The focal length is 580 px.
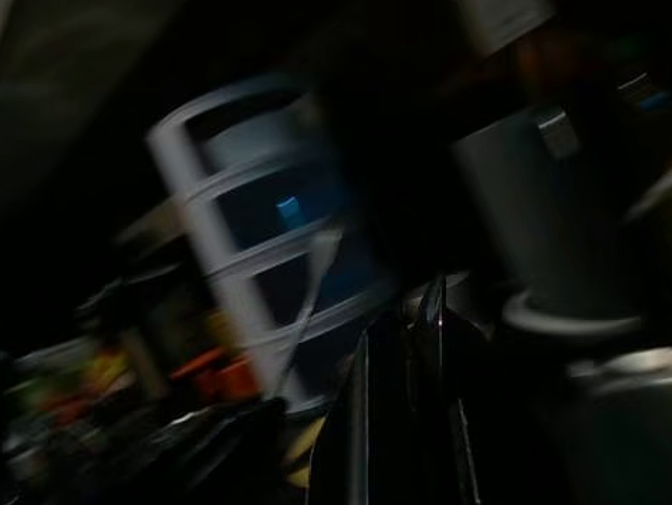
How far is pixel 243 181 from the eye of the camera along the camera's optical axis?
0.77m

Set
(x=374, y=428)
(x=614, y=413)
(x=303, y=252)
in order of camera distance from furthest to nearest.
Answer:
(x=303, y=252) → (x=614, y=413) → (x=374, y=428)

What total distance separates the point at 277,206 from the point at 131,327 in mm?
403

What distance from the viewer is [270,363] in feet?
2.45

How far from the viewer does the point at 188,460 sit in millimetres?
248

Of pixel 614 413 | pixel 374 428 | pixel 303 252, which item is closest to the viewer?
pixel 374 428

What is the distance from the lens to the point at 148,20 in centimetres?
97.2

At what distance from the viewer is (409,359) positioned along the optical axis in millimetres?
87

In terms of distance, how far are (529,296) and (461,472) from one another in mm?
542

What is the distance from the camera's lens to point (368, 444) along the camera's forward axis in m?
0.07

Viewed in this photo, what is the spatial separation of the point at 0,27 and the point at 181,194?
393 mm

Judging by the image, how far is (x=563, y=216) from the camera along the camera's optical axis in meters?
0.53

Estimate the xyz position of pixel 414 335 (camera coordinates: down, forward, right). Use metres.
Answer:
(0.013, 0.094, 0.013)

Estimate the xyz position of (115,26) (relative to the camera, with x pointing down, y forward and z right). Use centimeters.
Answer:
(-37.9, 96.1, -36.8)

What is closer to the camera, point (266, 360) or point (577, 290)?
point (577, 290)

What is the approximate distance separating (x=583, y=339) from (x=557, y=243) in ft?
0.30

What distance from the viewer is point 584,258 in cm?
53.1

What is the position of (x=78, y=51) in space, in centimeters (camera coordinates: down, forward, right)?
(-34.6, 99.3, -44.2)

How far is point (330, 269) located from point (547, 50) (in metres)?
0.37

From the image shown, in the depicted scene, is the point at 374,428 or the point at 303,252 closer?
the point at 374,428

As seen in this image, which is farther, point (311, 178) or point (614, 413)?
point (311, 178)

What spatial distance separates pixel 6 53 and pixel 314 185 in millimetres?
565

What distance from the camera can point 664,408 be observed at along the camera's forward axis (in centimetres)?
49.1
